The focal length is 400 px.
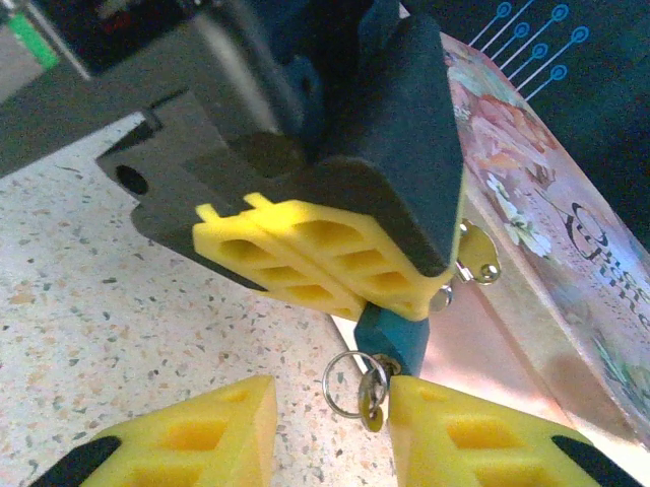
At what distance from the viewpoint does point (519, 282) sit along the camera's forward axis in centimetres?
12.2

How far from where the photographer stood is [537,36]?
49.7 cm

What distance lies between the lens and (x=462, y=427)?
7.2cm

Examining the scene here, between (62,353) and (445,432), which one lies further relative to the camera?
(62,353)

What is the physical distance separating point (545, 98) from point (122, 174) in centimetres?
57.1

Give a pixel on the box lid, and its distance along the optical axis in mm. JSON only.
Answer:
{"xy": [548, 233], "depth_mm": 156}

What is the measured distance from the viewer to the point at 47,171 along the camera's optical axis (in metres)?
0.143

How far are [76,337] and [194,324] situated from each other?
3.7 cm

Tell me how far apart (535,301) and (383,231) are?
3.23 inches

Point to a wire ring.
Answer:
(343, 384)

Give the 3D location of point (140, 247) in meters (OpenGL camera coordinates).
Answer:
(-0.070, 0.000, -0.148)

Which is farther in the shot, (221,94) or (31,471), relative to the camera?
(31,471)

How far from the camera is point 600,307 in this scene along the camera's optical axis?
14.5 cm

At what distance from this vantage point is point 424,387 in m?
0.083

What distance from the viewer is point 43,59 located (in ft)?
0.155

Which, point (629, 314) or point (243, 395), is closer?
point (243, 395)

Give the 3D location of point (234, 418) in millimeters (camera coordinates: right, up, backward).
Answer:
(-16, -31, -71)

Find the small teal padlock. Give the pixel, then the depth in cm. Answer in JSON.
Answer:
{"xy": [392, 335], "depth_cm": 9.6}

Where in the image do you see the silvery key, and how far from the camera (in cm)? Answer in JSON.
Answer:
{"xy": [372, 398], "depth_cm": 9.3}

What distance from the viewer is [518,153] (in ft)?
0.622

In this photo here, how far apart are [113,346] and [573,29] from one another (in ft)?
1.915
